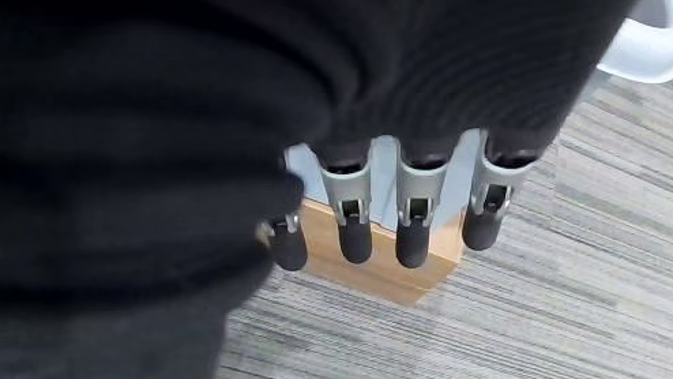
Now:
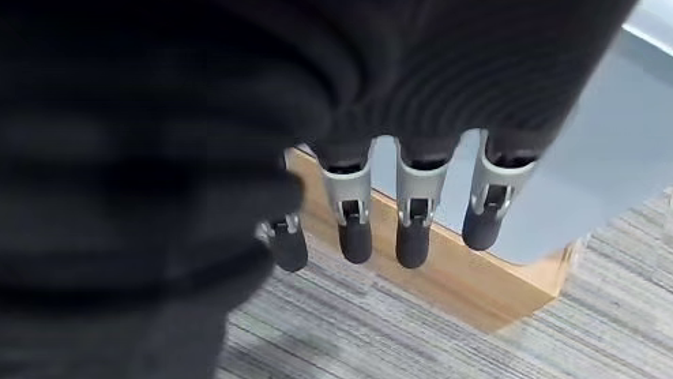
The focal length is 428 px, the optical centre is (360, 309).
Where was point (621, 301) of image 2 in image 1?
[526, 253]
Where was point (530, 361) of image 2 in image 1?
[451, 325]
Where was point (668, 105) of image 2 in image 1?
hidden
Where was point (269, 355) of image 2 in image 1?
hidden
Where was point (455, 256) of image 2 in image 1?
hidden
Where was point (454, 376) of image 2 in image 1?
[382, 353]
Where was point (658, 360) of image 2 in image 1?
[565, 302]
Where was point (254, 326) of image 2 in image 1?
hidden
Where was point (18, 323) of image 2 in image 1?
on the gripper
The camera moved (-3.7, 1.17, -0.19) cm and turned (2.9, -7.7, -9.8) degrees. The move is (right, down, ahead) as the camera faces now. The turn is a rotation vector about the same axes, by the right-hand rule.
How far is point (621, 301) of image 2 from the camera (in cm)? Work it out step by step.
In image 1: (526, 253)
Lens distortion: small
With the camera's turn undone = (526, 253) rotated by (-2.9, 7.7, 9.8) degrees = (601, 308)
Parallax in x = 601 − 621 = -20 px
Pixels from centre = 601 − 360 = 241 px
Depth = (focal length × move right − pixels from centre × move ahead) ÷ parallax = (428 × (-3.7) − 241 × (-0.19)) ÷ (-20) = (-1583.6 − (-45.79)) ÷ (-20) = -1537.81 ÷ (-20) = 76.9 cm
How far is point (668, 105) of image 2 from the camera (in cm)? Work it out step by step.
In image 1: hidden, so can't triangulate
Estimated depth ≈ 30.3 cm
